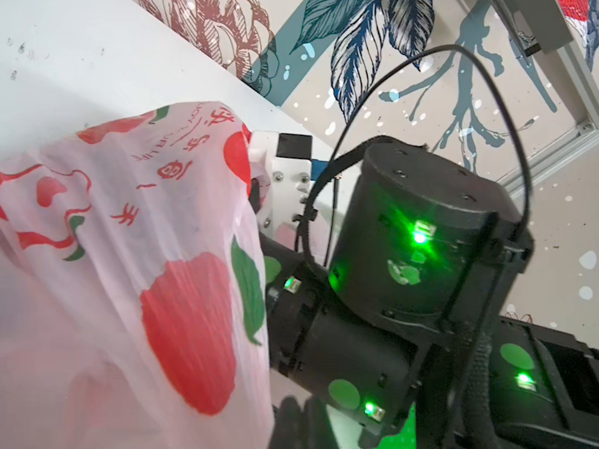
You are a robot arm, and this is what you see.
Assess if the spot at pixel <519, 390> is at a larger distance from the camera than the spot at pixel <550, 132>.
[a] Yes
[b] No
b
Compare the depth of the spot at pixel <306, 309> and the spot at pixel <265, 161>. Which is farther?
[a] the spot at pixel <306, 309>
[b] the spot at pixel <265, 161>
b
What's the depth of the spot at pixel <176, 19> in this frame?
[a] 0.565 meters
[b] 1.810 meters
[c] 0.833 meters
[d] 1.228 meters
a
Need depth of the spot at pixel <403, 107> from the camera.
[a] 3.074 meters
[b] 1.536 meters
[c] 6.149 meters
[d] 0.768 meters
d
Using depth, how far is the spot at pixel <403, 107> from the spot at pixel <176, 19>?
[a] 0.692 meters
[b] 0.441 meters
b
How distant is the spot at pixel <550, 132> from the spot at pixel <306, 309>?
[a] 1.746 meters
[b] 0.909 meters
b
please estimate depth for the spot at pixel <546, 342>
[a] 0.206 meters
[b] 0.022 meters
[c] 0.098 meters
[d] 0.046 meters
a
